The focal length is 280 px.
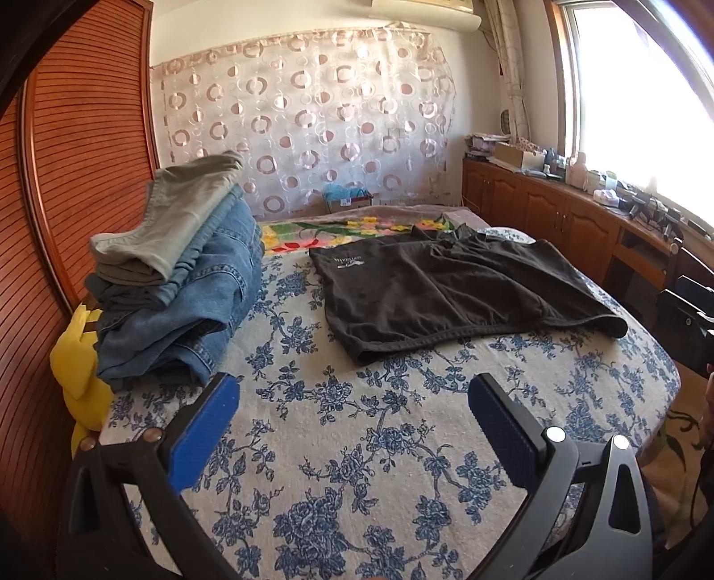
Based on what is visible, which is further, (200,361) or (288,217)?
(288,217)

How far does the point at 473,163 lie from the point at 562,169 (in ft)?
2.485

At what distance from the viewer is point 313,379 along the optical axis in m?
0.236

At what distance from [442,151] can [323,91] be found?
1.043 metres

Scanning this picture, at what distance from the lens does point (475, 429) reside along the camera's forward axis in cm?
17.9

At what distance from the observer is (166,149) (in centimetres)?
151.5

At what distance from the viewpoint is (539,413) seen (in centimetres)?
17.8

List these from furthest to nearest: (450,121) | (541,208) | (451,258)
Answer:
(450,121) > (541,208) > (451,258)

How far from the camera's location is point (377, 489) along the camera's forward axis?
15.0 cm

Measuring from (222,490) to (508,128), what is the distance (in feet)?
8.423

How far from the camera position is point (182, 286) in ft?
0.688

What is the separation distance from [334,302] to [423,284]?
10.8cm

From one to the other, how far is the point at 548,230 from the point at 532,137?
91.1cm

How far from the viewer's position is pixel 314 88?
5.043ft

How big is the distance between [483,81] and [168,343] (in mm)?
2646

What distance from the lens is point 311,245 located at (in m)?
1.167

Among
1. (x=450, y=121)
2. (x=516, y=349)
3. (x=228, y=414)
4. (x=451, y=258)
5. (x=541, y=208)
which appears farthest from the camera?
(x=450, y=121)

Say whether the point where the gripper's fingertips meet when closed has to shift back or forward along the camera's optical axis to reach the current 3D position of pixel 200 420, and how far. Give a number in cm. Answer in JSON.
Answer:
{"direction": "back", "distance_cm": 5.7}

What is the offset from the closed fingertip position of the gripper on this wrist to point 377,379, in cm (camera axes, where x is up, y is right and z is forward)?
(-3.7, 1.9, 10.0)

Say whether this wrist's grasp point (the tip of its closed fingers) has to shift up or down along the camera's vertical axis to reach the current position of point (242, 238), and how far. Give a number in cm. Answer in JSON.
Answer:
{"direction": "up", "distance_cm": 9.8}

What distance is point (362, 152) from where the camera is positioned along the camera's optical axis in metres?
1.880

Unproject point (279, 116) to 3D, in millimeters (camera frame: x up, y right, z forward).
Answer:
(1291, -543, 1610)

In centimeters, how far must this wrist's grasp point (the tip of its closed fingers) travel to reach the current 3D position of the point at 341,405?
9.6

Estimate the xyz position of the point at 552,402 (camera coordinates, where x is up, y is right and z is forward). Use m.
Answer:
(-0.094, 0.175, 0.183)

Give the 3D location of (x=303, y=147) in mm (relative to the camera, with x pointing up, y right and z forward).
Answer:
(1091, -381, 1782)

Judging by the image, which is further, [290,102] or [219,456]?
[290,102]
